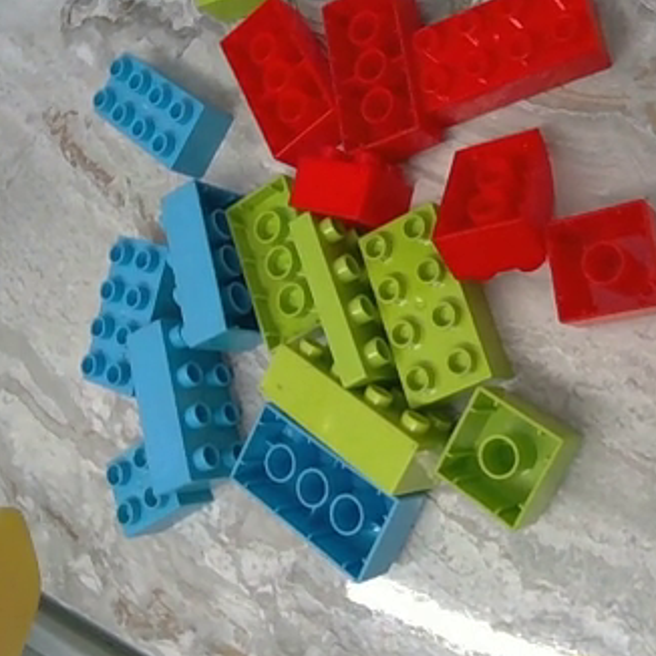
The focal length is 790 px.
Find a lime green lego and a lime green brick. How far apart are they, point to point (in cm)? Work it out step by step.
Lime green lego: pixel (445, 349), depth: about 25.6 cm
Lime green brick: pixel (393, 441), depth: about 24.5 cm
Gap across the image: about 3.2 cm
Depth gap = 25.6 - 24.5 = 1.1 cm
Total distance = sqrt(gap across the image^2 + depth gap^2) = sqrt(3.2^2 + 1.1^2) = 3.4 cm
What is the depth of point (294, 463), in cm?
27.3
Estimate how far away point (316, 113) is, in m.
0.298
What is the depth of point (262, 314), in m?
0.302
